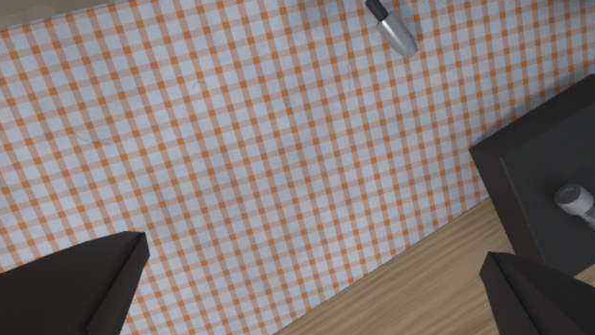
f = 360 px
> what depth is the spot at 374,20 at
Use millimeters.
Depth: 166 mm.
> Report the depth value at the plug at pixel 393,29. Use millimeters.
159 mm, roughly.
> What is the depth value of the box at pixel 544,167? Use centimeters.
I'd estimate 16.6 cm.
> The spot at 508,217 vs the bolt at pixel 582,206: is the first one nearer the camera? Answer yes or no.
No
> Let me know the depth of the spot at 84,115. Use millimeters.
I'd estimate 157 mm.
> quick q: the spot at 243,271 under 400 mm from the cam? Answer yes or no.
Yes
